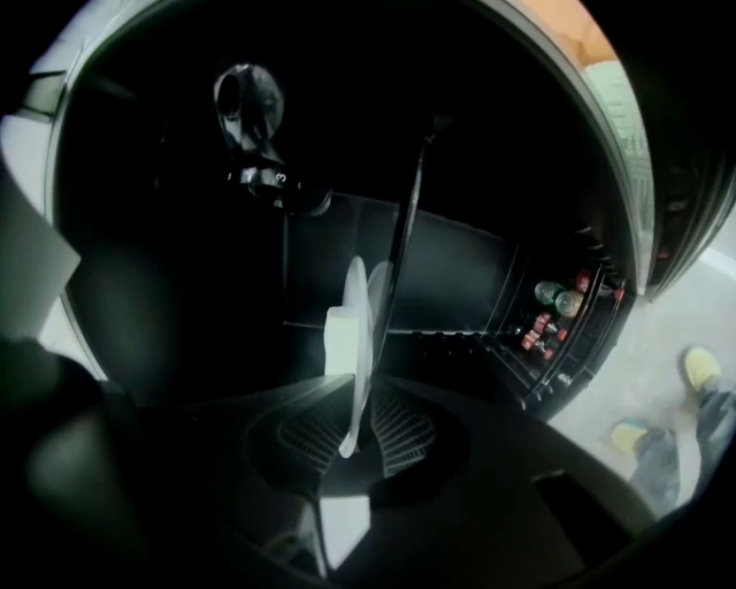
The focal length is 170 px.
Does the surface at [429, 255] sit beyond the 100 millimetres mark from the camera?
Yes.
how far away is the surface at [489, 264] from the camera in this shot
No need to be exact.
309 millimetres.
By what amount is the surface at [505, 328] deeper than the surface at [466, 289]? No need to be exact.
52 millimetres.
